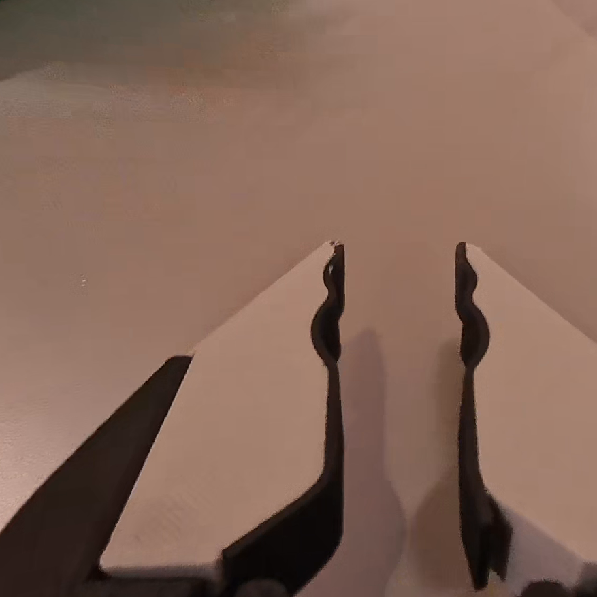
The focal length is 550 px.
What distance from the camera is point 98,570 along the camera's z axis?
67 millimetres

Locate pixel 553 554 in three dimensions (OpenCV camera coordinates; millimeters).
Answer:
(30, 30, 60)

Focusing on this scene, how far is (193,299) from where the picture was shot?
21.7 centimetres

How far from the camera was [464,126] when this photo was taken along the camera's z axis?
247 millimetres

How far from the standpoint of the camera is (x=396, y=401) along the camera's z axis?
18.9 cm

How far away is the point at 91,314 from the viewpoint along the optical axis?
0.714 feet

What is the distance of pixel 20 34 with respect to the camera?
29.5cm

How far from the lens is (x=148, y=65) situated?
280mm

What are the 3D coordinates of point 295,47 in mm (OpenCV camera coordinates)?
(2, -124, 280)

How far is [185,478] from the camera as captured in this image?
76mm

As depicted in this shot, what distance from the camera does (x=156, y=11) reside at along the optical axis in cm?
29.9
